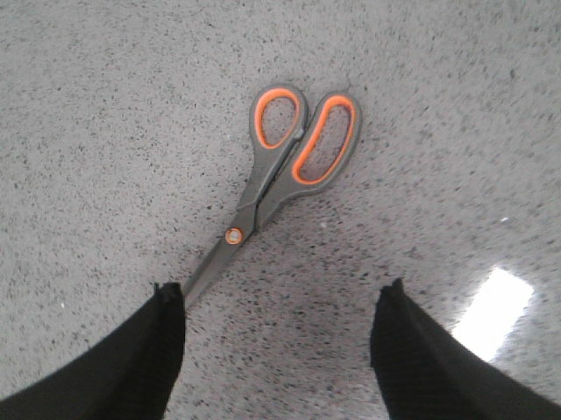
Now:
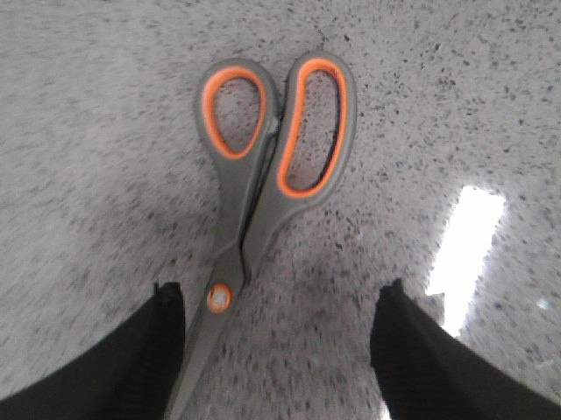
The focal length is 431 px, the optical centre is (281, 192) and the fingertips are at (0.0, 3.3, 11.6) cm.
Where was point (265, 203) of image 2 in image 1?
[280, 182]
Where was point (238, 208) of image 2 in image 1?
[261, 181]
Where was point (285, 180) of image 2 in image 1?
[298, 171]
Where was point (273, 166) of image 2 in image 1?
[291, 160]
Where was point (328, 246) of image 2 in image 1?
[316, 223]
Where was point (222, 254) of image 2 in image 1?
[243, 208]
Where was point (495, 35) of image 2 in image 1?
[469, 110]
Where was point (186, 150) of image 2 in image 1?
[237, 136]
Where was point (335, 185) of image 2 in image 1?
[330, 183]
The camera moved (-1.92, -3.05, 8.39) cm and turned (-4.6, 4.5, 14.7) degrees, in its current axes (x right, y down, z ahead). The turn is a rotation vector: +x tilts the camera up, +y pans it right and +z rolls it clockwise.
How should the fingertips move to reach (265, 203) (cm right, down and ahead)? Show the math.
Match in image 1: (280, 182)
Lens distortion: small
Corrected for the turn = (280, 182) rotated by (4.6, -4.5, -14.7) degrees = (239, 152)
Parallax in y = 152 - 203 = -51 px
Pixels from centre = 152 - 192 = -40 px
Depth = (focal length * move down - pixels from centre * move ahead) / parallax = (431 * (-3.05) - (-40) * 8.39) / (-51) = (-1314.55 - (-335.6)) / (-51) = -978.95 / (-51) = 19.2 cm
Right of the camera = (x - centre x) * depth / focal length = (265 - 281) * 19.2 / 431 = -0.7 cm
Down from the camera = (y - centre y) * depth / focal length = (203 - 192) * 19.2 / 431 = 0.5 cm
Offset = (right, down, depth) - fingertips = (-0.7, 0.5, 19.2) - (0.0, 3.3, 11.6) = (-0.7, -2.8, 7.6) cm
Would the fingertips close on that exact spot? no
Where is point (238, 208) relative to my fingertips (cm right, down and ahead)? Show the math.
Match in image 1: (261, 181)
Lens distortion: small
Corrected for the turn = (261, 181) rotated by (4.6, -4.5, -14.7) degrees = (220, 156)
Parallax in y = 156 - 208 = -52 px
Pixels from centre = 156 - 192 = -36 px
Depth = (focal length * move down - pixels from centre * move ahead) / parallax = (431 * (-3.05) - (-36) * 8.39) / (-52) = (-1314.55 - (-302.04)) / (-52) = -1012.51 / (-52) = 19.5 cm
Right of the camera = (x - centre x) * depth / focal length = (238 - 281) * 19.5 / 431 = -1.9 cm
Down from the camera = (y - centre y) * depth / focal length = (208 - 192) * 19.5 / 431 = 0.7 cm
Offset = (right, down, depth) - fingertips = (-1.9, 0.7, 19.5) - (0.0, 3.3, 11.6) = (-1.9, -2.6, 7.9) cm
Would the fingertips close on that exact spot? no
